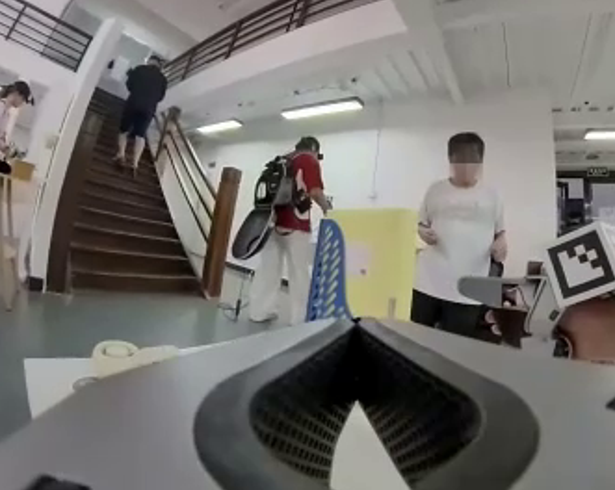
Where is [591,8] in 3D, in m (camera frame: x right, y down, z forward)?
(1.837, -1.446, 0.813)

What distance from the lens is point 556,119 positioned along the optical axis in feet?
7.726

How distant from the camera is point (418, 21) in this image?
1.453 metres

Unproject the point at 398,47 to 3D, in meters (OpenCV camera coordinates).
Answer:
(0.703, -1.574, 1.792)

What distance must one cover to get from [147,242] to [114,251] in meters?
0.431

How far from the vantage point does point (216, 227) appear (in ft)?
8.942

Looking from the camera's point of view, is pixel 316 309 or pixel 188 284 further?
pixel 188 284

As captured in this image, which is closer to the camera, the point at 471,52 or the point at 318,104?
the point at 471,52

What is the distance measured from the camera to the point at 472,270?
124.0 cm

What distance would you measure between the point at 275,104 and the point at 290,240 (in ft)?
8.549

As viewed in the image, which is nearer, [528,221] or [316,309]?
[316,309]

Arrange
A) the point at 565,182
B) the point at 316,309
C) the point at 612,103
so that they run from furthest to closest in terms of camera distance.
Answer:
the point at 565,182 > the point at 612,103 > the point at 316,309

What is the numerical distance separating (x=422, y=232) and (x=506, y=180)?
1.666 meters

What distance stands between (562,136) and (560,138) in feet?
0.168

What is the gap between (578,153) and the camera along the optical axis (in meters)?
2.707

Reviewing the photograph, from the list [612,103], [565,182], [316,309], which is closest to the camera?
[316,309]

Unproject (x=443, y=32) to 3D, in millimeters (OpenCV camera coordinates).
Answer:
(1051, -1661, 1625)

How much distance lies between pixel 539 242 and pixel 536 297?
2.628m

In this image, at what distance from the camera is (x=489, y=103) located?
7.515 ft

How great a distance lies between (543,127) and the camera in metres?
1.978

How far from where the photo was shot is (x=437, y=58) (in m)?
1.799

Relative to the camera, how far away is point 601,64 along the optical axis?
4.365 ft

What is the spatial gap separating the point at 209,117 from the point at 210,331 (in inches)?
158.51
